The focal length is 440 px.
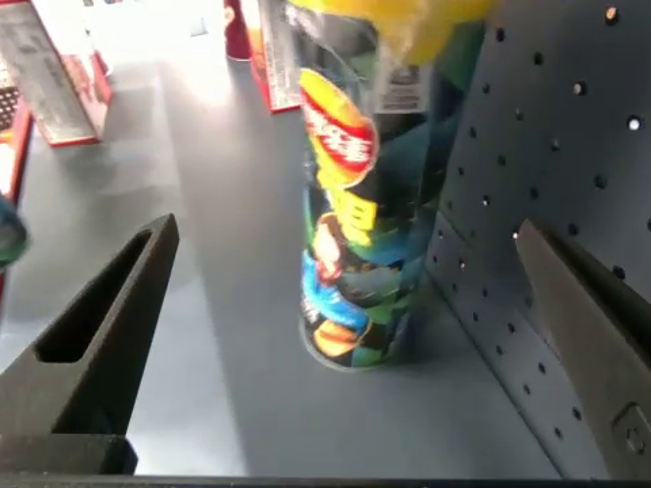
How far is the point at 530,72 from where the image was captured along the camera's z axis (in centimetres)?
17.2

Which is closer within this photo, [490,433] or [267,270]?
[490,433]

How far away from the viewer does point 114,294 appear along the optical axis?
93 mm

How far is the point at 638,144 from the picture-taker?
0.140 meters

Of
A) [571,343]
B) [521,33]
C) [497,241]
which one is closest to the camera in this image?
[571,343]

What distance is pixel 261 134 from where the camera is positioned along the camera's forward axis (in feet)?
1.380

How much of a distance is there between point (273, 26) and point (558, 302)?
35.9cm

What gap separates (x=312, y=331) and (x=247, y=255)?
0.095 m

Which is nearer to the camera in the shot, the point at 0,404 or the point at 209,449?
the point at 0,404

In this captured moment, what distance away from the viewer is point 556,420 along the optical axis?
8.57 inches

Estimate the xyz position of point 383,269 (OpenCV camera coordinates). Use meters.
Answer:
(0.025, 0.011, 0.195)

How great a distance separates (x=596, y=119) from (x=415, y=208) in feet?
0.221

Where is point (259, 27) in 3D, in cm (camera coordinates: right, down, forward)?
(-5.9, -19.2, 39.1)

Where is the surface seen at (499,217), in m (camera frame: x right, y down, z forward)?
(0.085, -0.013, 0.216)

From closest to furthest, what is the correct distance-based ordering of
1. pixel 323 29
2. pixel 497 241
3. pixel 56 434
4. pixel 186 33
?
pixel 56 434 < pixel 323 29 < pixel 497 241 < pixel 186 33

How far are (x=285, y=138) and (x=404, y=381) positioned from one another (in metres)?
0.249

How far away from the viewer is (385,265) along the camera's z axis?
193mm

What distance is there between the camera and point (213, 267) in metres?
0.319

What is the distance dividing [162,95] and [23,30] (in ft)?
0.479

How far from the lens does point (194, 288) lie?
30.9 cm

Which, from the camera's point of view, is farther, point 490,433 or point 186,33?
point 186,33

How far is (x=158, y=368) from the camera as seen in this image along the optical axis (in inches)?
10.64

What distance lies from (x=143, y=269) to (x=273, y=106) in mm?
365
